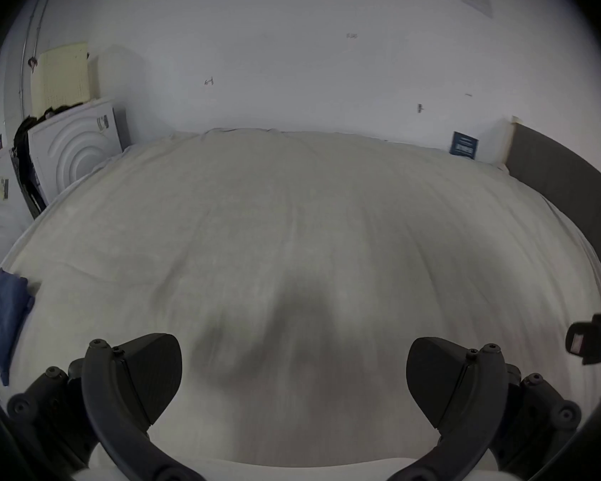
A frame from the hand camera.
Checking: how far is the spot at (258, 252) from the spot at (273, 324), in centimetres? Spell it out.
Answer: Eight centimetres.
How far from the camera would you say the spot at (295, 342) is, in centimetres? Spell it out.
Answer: Fourteen centimetres.
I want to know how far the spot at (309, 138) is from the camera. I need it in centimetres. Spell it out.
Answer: Sixty-four centimetres.
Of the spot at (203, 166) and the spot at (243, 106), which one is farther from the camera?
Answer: The spot at (243, 106).
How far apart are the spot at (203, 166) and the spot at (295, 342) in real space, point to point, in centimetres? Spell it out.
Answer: Forty-three centimetres.
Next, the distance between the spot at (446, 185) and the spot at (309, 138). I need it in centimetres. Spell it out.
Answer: Forty-five centimetres.
